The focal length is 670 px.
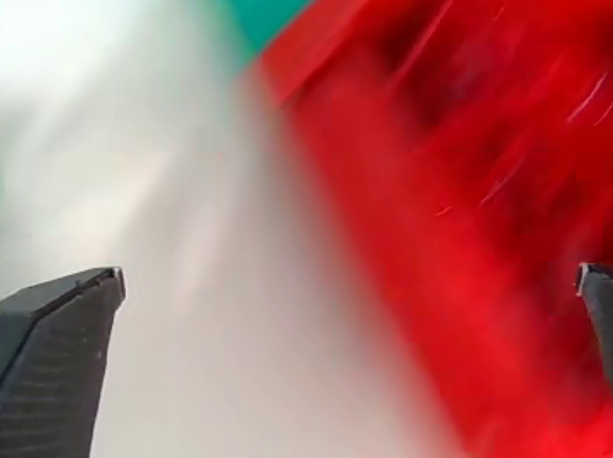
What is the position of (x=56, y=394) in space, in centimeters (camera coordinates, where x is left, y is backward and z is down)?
(2.8, -7.7, 1.9)

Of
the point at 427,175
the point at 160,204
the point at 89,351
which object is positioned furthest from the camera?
the point at 160,204

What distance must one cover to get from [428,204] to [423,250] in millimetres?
10

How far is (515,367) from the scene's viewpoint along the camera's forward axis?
5.11 inches

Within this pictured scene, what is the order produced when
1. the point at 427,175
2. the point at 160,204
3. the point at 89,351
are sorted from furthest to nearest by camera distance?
the point at 160,204 > the point at 427,175 > the point at 89,351

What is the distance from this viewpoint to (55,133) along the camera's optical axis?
0.194 meters

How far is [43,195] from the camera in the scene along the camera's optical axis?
184 mm

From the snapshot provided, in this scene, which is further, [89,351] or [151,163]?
[151,163]

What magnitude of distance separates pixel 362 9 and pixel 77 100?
9.2cm

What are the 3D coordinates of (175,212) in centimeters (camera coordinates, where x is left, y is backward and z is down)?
(3.6, -18.7, -0.5)

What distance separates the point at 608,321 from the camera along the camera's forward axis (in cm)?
9.4

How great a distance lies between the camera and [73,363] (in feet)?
0.272

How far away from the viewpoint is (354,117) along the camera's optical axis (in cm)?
16.3

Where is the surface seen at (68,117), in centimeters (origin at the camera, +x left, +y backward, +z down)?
(6.9, -19.8, -3.2)

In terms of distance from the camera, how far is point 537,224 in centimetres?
15.6

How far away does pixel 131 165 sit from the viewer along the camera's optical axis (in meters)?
0.193

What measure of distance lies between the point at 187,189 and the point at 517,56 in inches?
3.75

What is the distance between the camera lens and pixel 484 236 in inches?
5.77

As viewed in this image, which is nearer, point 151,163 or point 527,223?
point 527,223

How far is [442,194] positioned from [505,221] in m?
0.017

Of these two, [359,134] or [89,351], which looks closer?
[89,351]

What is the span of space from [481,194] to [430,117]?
0.075 ft

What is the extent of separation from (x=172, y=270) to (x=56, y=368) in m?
0.101
